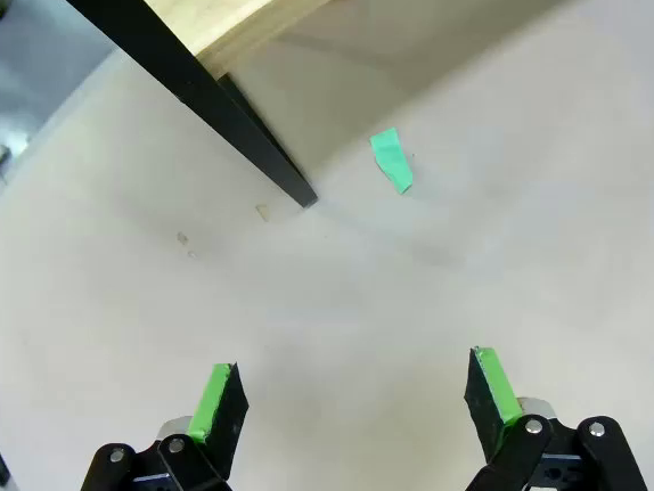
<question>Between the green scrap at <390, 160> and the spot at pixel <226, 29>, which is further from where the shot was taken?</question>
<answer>The green scrap at <390, 160> is deeper.</answer>
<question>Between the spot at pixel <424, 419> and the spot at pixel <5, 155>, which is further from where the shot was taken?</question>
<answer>The spot at pixel <5, 155> is deeper.</answer>
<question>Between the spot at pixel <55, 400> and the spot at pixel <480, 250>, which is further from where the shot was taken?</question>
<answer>The spot at pixel <55, 400> is deeper.</answer>
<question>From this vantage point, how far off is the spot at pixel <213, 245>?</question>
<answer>Maybe 261 mm.</answer>
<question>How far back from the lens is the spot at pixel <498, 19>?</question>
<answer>It's roughly 245 mm from the lens.</answer>
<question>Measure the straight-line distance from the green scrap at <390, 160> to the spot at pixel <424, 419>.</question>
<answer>About 156 mm.</answer>
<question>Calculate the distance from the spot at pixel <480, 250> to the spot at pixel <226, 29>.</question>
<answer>About 187 mm apart.</answer>
